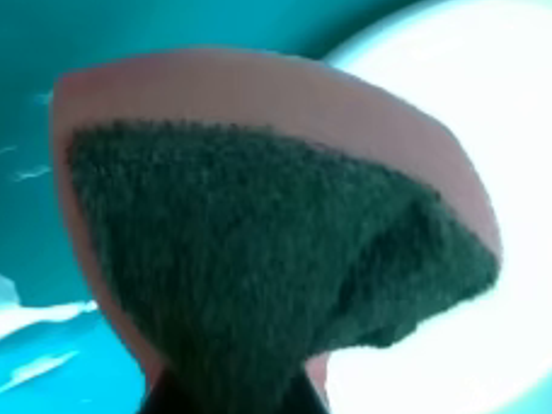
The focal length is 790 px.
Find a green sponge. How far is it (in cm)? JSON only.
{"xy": [284, 253], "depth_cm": 7.9}
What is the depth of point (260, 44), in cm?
23.1
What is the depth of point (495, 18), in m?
0.249
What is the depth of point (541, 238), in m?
0.287
